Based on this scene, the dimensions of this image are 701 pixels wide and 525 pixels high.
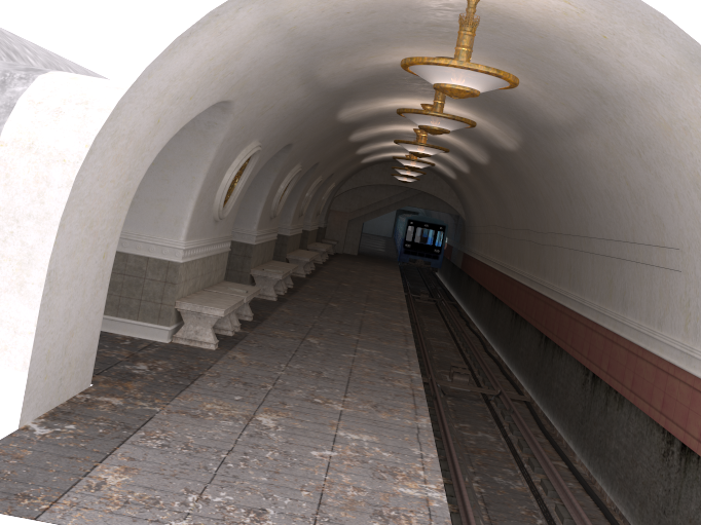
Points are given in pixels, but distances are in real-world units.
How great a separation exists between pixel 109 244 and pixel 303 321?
731cm

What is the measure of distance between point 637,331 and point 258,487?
20.7 ft

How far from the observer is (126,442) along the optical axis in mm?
6826

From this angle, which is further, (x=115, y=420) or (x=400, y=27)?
(x=400, y=27)

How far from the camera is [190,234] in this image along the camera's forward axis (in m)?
11.2

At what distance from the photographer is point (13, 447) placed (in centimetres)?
626

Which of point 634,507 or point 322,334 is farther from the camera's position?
point 322,334

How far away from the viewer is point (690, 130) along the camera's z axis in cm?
780

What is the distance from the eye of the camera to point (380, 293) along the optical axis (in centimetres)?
2254

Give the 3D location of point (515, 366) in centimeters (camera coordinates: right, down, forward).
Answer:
(362, 227, 2007)

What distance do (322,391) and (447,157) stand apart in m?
17.0

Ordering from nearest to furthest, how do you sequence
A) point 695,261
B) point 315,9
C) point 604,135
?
1. point 315,9
2. point 695,261
3. point 604,135

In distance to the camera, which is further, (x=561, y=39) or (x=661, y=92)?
(x=561, y=39)

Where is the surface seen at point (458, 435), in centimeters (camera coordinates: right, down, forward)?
(165, 262, 1401)

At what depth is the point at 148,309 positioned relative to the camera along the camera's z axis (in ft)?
36.1

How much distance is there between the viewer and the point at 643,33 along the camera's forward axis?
272 inches

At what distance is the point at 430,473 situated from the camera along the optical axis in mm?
7438

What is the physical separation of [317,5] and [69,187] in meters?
2.78

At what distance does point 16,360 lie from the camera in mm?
8344

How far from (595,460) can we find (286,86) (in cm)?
648

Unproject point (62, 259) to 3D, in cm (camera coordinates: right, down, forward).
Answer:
(-215, -3, 686)

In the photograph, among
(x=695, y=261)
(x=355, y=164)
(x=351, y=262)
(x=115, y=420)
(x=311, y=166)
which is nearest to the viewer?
(x=115, y=420)

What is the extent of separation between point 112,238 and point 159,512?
10.2 ft
